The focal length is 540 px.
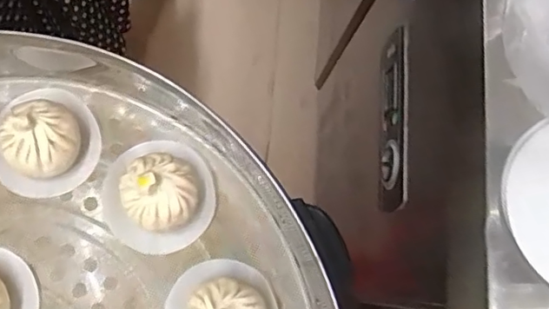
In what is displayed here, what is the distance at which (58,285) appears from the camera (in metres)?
0.436

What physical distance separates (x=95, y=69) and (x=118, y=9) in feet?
1.565

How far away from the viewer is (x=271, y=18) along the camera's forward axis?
1171 millimetres

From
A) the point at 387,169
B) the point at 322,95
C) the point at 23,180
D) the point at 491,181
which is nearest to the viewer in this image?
the point at 491,181

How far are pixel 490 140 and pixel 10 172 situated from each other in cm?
36.3

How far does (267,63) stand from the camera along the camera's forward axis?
116.2 centimetres

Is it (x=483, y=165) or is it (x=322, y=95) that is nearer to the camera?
(x=483, y=165)

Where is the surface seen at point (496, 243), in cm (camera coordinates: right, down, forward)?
(10.8, 4.4, 28.6)

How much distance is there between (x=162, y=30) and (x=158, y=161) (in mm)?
775

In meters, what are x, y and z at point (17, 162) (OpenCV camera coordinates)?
(-0.204, 0.007, 0.407)

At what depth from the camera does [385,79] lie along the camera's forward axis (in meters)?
0.550

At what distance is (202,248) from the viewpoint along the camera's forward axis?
45.8 centimetres

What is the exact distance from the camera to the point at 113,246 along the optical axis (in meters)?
0.445

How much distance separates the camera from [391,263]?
523mm

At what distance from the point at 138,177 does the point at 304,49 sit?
762mm

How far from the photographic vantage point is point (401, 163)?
1.589 ft

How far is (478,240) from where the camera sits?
29.7 centimetres

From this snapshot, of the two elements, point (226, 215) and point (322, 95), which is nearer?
point (226, 215)

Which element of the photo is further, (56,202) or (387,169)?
(387,169)

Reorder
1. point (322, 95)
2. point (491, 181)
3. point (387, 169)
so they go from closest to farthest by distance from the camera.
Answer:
1. point (491, 181)
2. point (387, 169)
3. point (322, 95)

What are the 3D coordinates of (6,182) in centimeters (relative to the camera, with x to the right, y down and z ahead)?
(-22.9, 2.4, 43.7)

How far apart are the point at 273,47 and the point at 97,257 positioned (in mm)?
795

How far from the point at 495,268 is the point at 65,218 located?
32.9cm
